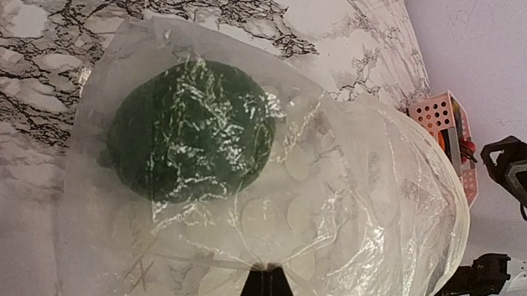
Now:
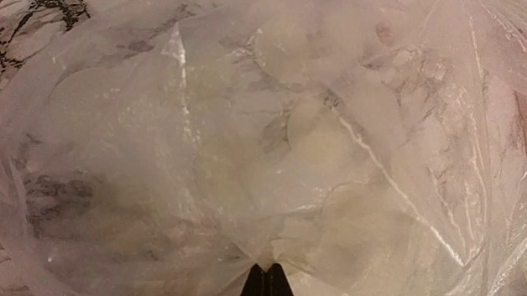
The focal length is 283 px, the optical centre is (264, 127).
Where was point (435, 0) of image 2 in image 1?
[358, 74]
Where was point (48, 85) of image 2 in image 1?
[111, 56]
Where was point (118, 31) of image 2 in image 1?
[160, 40]
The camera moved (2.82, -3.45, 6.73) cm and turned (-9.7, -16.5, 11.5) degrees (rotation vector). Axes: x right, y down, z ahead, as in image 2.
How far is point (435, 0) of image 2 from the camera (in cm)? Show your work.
In image 1: (358, 74)
Lens distortion: too large to triangulate
Depth ≈ 21.0 cm
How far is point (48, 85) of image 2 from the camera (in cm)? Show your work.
In image 1: (111, 56)
Lens distortion: too large to triangulate
Depth ≈ 8.3 cm
